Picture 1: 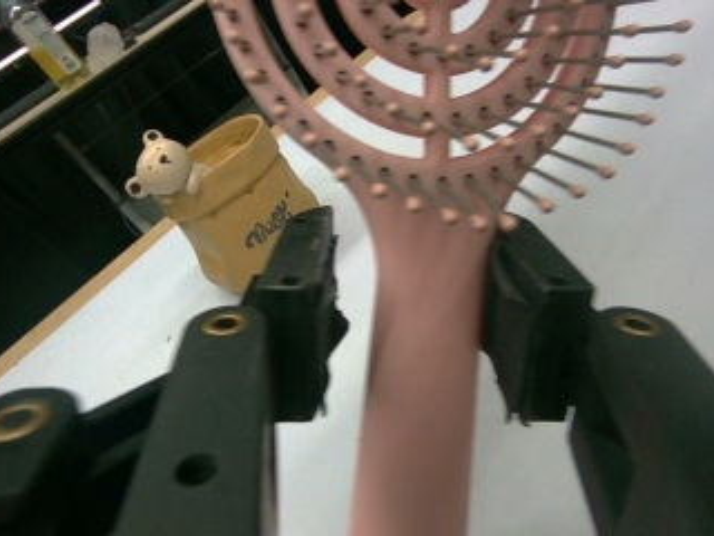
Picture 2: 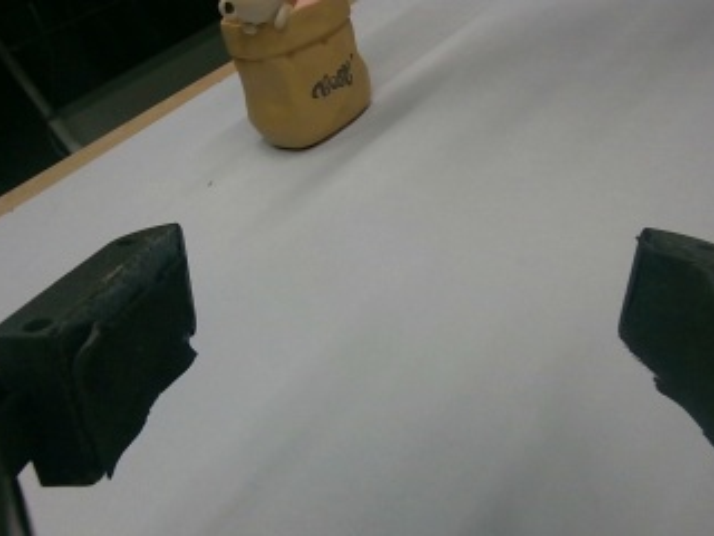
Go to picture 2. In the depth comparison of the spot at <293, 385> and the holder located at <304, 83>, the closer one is the spot at <293, 385>.
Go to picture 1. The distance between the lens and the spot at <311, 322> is 80 mm.
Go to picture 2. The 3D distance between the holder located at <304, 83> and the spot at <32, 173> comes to 1514 mm.
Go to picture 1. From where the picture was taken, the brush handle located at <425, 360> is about 90 mm away.
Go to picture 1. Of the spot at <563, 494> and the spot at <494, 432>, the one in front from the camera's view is the spot at <563, 494>.
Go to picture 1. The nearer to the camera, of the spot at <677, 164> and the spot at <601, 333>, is the spot at <601, 333>.
